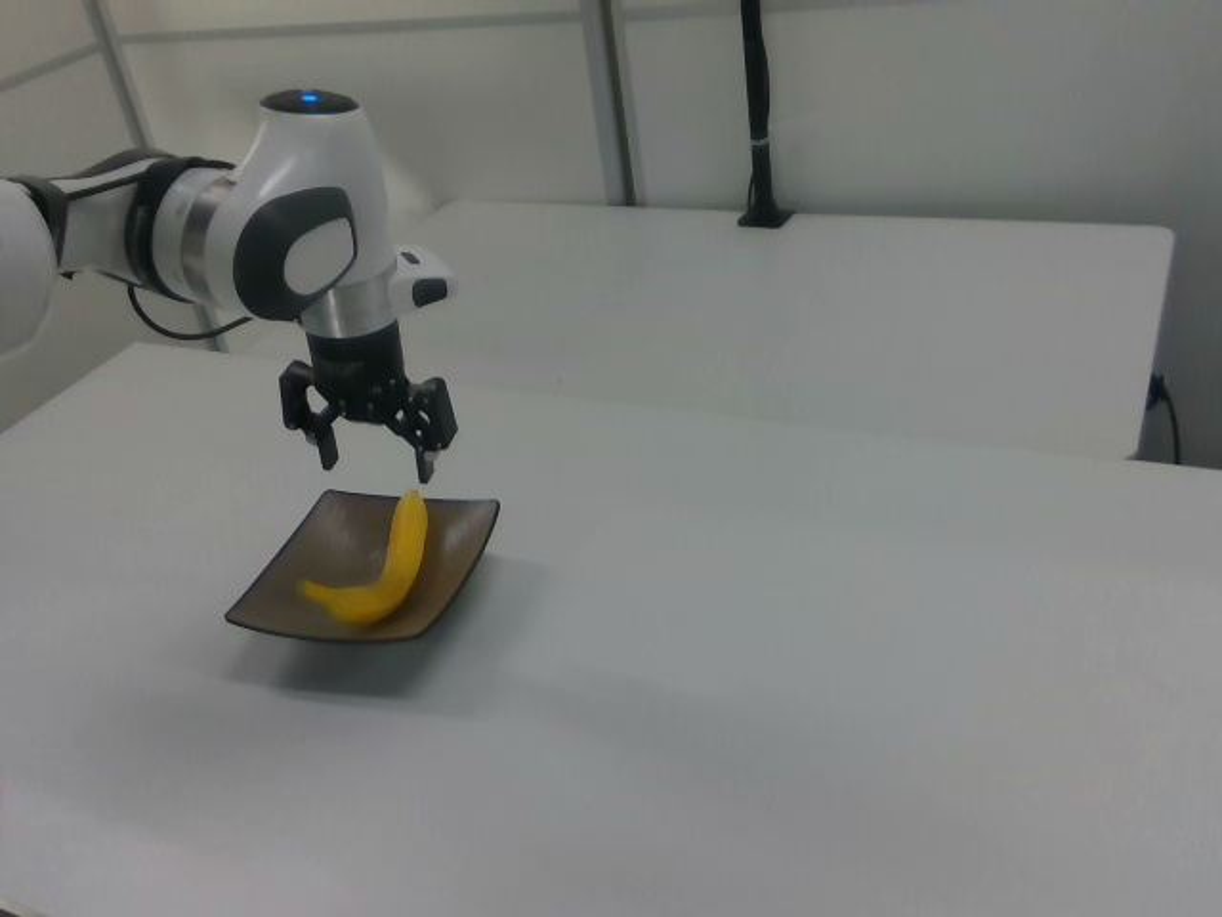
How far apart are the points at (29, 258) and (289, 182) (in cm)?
22.6
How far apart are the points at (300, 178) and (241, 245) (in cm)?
6.9
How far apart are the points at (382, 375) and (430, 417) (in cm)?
5.6
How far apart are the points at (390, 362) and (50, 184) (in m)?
0.289
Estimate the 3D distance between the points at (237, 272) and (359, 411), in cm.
24.0
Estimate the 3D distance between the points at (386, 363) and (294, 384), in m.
0.098
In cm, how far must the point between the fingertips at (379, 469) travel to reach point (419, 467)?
5.1
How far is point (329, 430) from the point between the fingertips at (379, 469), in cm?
5.6
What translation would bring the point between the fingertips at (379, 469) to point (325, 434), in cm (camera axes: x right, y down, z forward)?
-4.5, -3.1, -1.5
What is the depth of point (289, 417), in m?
1.021
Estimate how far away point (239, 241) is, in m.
0.770
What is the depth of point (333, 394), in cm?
99.3
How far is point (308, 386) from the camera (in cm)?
100.4
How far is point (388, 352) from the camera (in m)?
0.949
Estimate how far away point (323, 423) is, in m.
1.009
